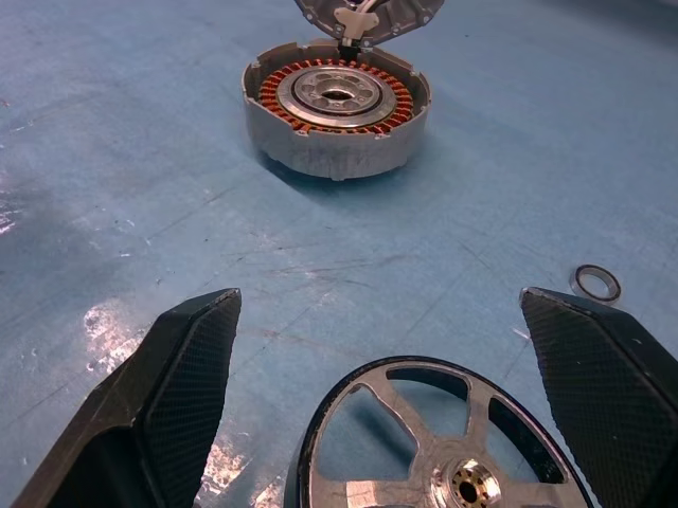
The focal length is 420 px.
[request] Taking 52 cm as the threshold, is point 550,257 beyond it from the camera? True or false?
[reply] False
